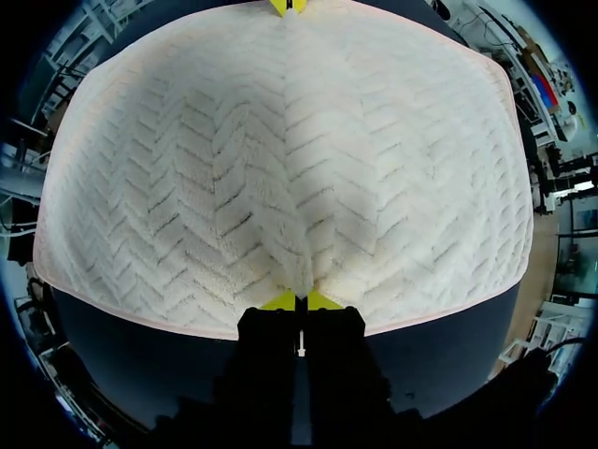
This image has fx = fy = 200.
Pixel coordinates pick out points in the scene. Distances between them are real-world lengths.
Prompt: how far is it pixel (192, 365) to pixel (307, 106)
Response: 209 mm

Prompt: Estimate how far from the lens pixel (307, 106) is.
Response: 114 mm

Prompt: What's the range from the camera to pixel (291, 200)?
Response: 110 mm

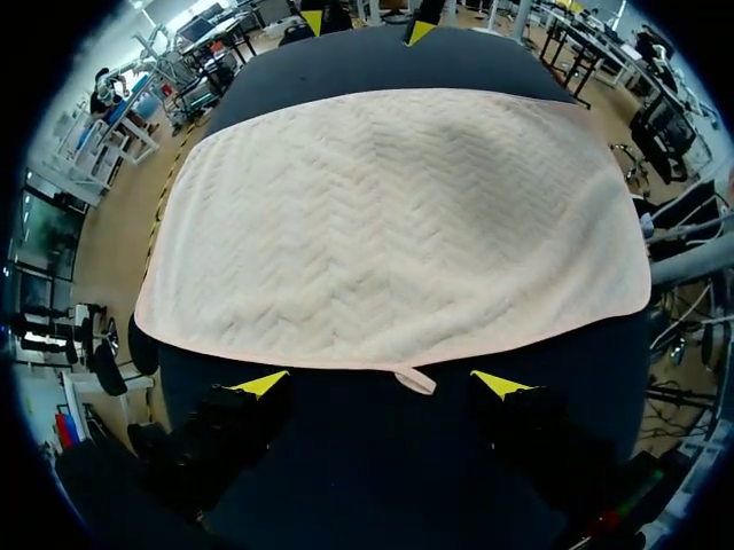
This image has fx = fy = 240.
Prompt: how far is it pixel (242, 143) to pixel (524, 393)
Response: 378 mm

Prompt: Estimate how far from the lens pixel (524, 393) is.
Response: 69 mm

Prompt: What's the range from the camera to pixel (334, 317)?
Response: 198 mm

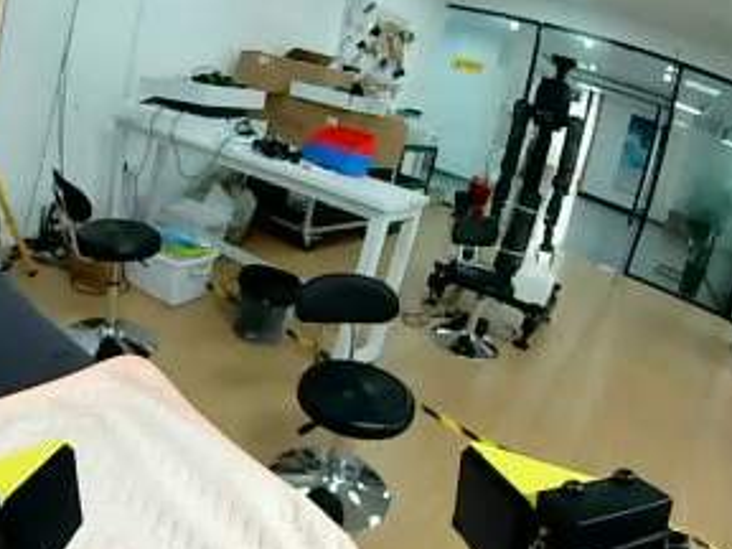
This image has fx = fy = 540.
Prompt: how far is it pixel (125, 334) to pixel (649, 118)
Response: 4317 mm

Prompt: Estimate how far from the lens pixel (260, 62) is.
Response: 2754 mm

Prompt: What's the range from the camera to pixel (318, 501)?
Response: 1322 mm

